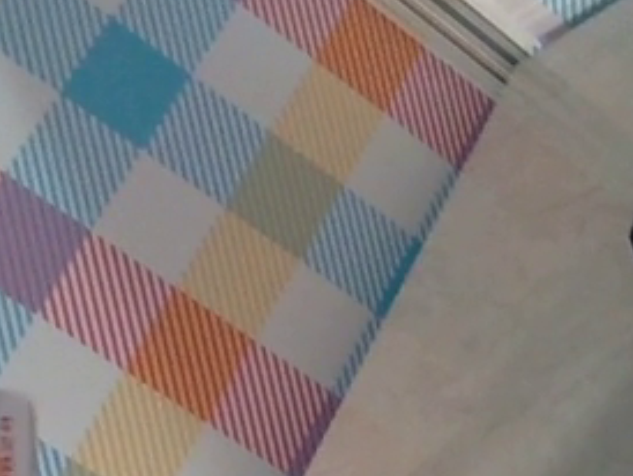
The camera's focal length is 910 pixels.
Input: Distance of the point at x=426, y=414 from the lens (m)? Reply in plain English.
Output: The distance between the lens and the point at x=426, y=414 is 0.628 metres.
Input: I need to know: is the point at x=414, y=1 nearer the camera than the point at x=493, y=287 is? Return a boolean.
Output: False
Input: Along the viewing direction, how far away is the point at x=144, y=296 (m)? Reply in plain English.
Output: The photo places the point at x=144, y=296 at a depth of 0.783 metres.
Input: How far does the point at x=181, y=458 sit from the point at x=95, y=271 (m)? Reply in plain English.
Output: The point at x=95, y=271 and the point at x=181, y=458 are 0.179 metres apart.
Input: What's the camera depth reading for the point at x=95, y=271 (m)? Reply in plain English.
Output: The distance between the lens and the point at x=95, y=271 is 0.769 metres.
